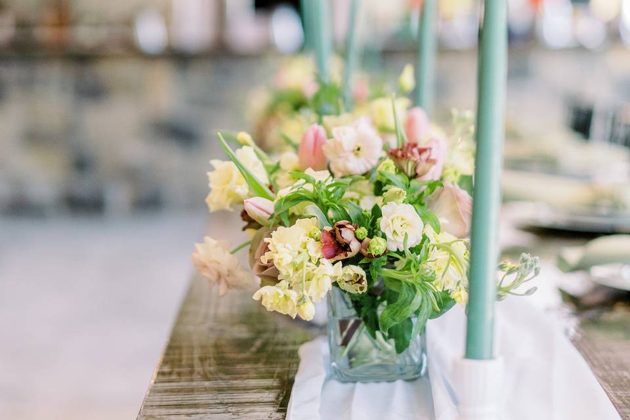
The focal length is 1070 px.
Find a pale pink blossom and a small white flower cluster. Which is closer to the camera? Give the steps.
Pale pink blossom: at (353, 148), depth ~ 104.1 cm
Small white flower cluster: at (300, 270), depth ~ 93.4 cm
Depths: 93.4 < 104.1
Closer to the camera: small white flower cluster
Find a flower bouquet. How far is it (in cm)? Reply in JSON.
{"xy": [358, 230], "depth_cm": 95.2}
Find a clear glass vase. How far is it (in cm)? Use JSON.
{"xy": [366, 348], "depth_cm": 104.1}
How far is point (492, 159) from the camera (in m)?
0.832
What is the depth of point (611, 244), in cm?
137.2
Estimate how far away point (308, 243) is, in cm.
94.0
